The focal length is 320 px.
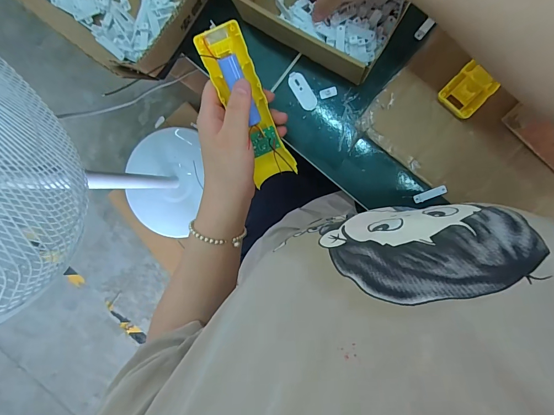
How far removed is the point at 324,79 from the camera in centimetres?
39.6

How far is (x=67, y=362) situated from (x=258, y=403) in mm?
1596

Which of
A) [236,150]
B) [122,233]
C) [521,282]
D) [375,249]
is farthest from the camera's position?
[122,233]

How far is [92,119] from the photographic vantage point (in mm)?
1135

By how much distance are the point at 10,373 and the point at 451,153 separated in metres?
1.82

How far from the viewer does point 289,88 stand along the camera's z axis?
0.40 meters

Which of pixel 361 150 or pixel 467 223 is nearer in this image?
pixel 467 223

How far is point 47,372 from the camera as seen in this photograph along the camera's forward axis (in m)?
1.37

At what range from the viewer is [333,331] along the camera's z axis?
0.18 metres

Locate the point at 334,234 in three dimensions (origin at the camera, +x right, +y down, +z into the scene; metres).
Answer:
(0.044, 0.021, 0.249)

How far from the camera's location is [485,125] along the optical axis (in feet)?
1.22

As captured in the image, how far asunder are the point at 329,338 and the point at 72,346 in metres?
1.55

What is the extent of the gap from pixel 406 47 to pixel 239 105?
0.23 metres

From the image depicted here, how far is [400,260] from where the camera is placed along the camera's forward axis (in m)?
0.22

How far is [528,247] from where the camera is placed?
0.19 meters

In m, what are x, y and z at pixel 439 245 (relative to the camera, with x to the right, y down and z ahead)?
(0.110, 0.026, 0.220)

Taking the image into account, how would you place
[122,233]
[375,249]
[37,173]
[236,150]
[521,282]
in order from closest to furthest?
[521,282] → [375,249] → [236,150] → [37,173] → [122,233]

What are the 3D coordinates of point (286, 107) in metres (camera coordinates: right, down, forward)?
(0.011, -0.125, 0.407)

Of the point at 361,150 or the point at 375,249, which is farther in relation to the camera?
the point at 361,150

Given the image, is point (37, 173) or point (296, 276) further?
point (37, 173)

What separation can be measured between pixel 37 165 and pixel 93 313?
1.13 meters

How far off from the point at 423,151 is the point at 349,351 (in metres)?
0.29

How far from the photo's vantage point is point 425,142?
385mm
